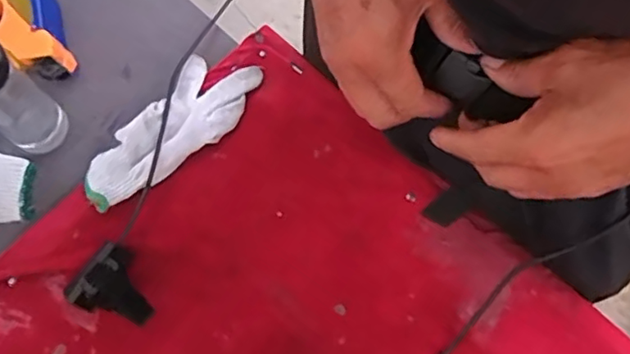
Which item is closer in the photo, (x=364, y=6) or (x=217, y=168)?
(x=364, y=6)

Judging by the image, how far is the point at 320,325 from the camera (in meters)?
0.60

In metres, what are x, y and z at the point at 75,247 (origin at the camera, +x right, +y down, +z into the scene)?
(-0.254, 0.073, 0.622)

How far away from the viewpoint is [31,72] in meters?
0.68

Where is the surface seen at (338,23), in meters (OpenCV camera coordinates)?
(0.015, -0.095, 0.354)

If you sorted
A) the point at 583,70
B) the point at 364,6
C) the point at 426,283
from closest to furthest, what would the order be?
the point at 583,70, the point at 364,6, the point at 426,283

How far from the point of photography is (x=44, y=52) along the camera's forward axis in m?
0.66

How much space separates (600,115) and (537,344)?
369mm

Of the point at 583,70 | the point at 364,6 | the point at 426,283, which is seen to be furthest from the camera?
the point at 426,283

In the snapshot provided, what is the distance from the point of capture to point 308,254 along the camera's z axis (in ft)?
2.05

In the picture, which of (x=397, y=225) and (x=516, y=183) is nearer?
(x=516, y=183)

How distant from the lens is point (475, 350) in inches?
23.63

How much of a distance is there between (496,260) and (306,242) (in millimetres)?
196

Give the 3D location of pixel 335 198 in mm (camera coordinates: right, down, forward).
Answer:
(22, 23, 643)

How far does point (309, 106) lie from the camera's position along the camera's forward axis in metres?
0.67

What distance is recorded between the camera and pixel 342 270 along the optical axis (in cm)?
61.8

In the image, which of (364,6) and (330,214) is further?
(330,214)

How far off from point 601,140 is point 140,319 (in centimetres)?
43.7

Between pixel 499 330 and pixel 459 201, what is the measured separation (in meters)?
0.18

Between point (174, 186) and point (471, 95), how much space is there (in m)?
0.37

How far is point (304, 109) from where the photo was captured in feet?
2.20

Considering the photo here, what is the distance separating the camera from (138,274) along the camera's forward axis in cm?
61.7

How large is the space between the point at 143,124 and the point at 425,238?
329 mm
